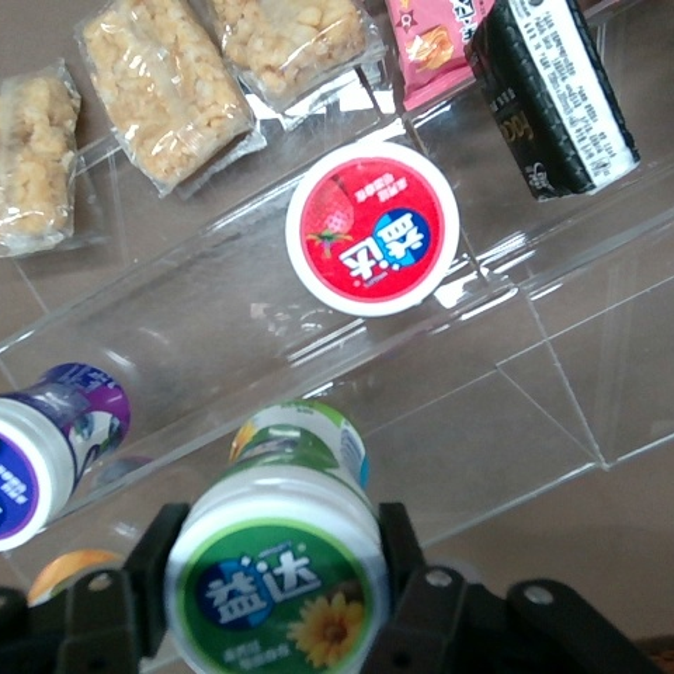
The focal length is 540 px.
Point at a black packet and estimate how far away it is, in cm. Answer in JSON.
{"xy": [560, 162], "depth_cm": 19.4}
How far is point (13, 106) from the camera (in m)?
0.30
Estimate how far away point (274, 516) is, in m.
0.12
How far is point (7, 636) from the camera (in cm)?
9.8
